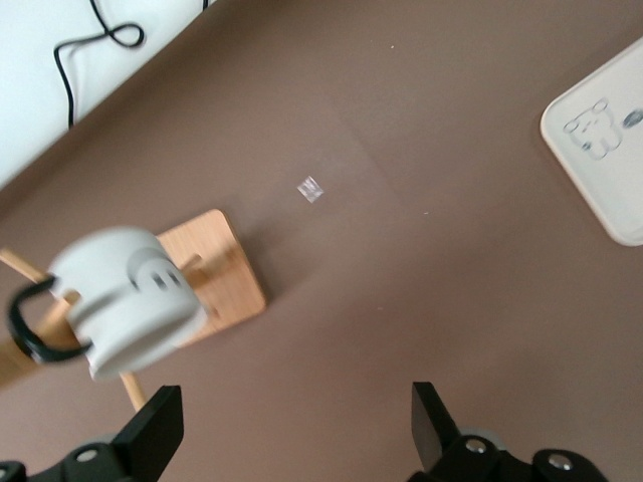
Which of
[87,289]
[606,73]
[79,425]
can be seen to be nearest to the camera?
[87,289]

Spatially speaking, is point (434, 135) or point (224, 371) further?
point (224, 371)

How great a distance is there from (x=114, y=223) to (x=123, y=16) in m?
0.297

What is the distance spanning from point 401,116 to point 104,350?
0.435 meters

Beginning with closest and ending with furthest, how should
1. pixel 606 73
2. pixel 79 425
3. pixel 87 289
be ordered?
pixel 87 289 → pixel 606 73 → pixel 79 425

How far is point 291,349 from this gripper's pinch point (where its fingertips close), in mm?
415

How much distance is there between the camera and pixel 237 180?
1.812ft

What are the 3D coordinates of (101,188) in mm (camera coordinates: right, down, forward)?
(-331, -85, 575)

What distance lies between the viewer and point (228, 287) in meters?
0.560

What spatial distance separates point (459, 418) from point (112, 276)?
491 millimetres

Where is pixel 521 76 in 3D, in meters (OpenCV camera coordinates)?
(0.255, -0.219, 0.500)

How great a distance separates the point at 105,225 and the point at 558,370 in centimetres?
68.1

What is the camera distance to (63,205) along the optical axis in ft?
1.915

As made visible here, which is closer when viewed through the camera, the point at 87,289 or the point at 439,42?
the point at 87,289

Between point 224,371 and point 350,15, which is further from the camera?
point 224,371

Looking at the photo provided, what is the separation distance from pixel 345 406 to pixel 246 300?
0.691ft

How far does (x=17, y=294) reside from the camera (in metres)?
0.275

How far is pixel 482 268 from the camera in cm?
52.8

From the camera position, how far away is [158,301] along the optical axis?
29.1cm

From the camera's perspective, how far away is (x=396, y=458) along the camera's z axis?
56.7cm

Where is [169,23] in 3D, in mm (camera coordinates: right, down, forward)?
(-220, -314, 547)

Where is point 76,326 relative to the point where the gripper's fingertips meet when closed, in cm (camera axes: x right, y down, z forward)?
(-16.8, -0.4, 11.4)

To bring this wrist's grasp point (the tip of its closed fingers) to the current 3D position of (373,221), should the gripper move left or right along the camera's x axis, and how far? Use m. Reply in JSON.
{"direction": "right", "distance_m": 0.077}

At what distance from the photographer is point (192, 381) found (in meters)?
0.589

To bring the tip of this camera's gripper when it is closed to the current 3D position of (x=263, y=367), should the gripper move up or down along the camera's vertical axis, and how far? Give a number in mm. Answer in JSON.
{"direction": "down", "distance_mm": 118}

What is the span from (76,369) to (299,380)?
0.356 m

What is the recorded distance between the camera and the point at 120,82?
1.839 ft
